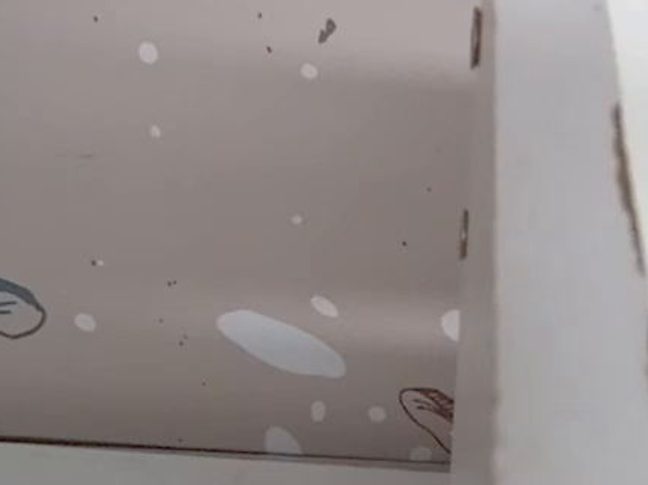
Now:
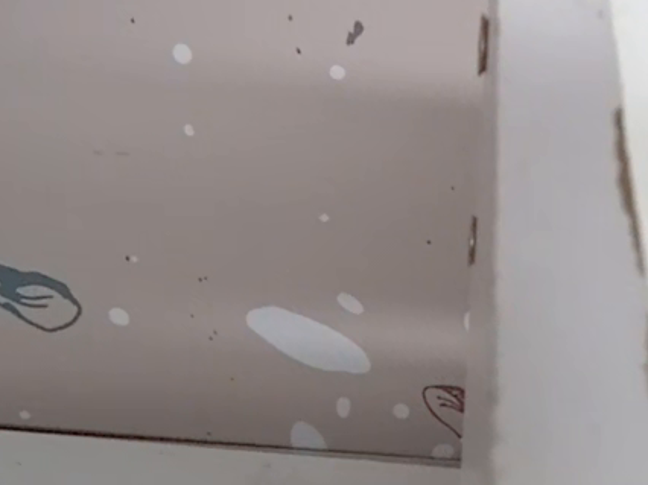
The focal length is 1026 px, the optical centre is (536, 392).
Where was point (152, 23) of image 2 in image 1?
[116, 21]
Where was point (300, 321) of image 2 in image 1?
[272, 324]
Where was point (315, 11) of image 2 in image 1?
[286, 8]
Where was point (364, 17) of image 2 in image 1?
[335, 14]
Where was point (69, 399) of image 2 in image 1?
[34, 406]
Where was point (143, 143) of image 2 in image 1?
[108, 145]
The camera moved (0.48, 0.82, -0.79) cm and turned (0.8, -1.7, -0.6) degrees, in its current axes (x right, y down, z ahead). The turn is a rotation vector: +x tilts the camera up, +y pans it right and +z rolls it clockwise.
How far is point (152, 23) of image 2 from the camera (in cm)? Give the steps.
Match in image 1: (116, 21)
Lens distortion: small, but non-square pixels can throw off triangulation
Depth by eye ~ 42.7 cm
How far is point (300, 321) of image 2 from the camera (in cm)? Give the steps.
Match in image 1: (272, 324)
Lens distortion: small
Corrected for the turn = (272, 324) rotated by (-0.8, 1.7, 0.6) degrees = (305, 336)
Shift in y = 336 - 321 = 15 px
Pixels from centre = 336 - 392 = -56 px
Depth = (focal length * move down - pixels from centre * move ahead) / shift = (1026 * 0.82 - (-56) * (-0.79)) / 15 = (841.32 - 44.24) / 15 = 797.08 / 15 = 53.1 cm
